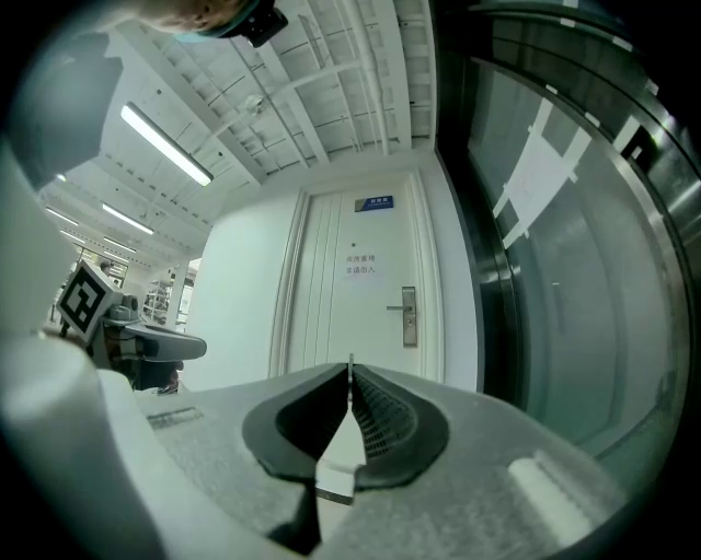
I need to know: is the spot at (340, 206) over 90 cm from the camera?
Yes
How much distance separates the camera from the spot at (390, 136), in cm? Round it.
Roughly 130 cm.
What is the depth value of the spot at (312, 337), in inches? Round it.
Maybe 40 in.
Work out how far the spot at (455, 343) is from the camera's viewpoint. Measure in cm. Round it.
73 cm or so.
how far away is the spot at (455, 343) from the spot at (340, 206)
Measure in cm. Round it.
Somewhere around 122 cm.
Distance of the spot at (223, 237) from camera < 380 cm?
Yes
